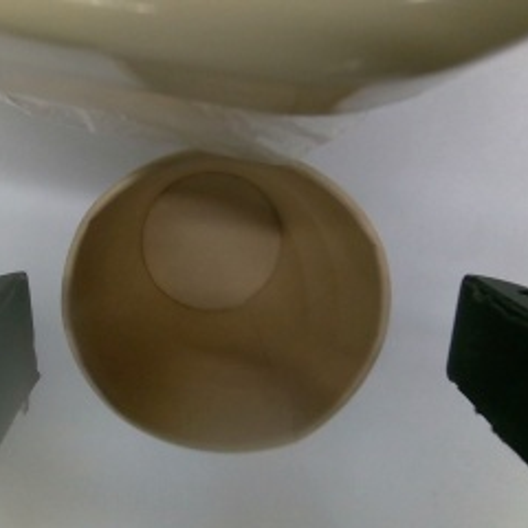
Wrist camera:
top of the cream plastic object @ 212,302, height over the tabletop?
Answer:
The top of the cream plastic object @ 212,302 is 0.081 metres above the tabletop.
